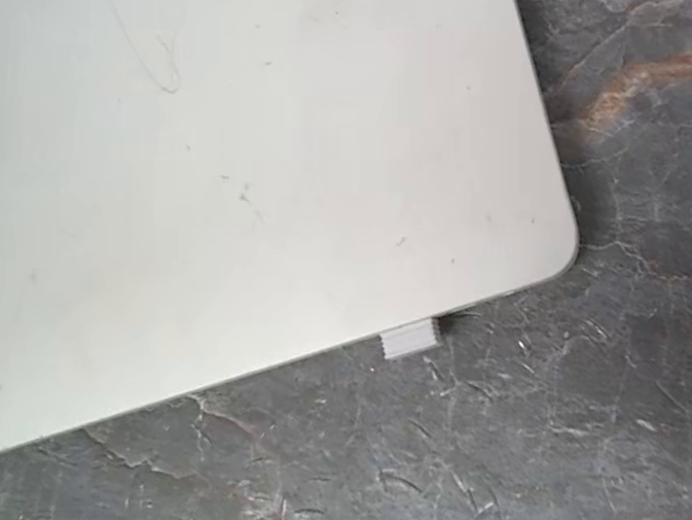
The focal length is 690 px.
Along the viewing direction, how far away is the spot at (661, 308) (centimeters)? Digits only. 16.2
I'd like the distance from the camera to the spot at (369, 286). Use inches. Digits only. 7.4
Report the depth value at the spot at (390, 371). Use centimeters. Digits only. 19.2
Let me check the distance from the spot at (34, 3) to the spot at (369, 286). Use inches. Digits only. 5.4
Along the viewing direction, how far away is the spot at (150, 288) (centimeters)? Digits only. 21.6
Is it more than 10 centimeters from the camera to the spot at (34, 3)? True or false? True
